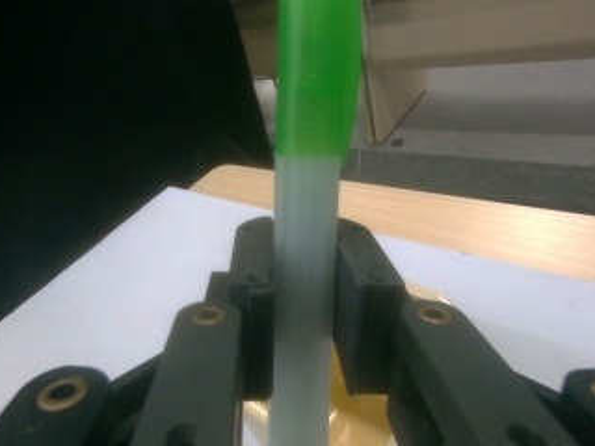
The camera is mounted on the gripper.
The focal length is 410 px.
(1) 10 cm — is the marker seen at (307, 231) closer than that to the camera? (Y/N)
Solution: Y.
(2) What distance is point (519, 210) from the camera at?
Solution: About 39.2 cm from the camera.
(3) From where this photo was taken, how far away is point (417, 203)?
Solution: I'd estimate 43.4 cm.
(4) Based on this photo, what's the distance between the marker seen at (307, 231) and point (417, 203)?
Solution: 37.0 cm
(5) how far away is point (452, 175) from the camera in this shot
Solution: That's 154.4 cm.
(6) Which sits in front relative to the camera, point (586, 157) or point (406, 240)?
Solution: Point (406, 240) is closest.
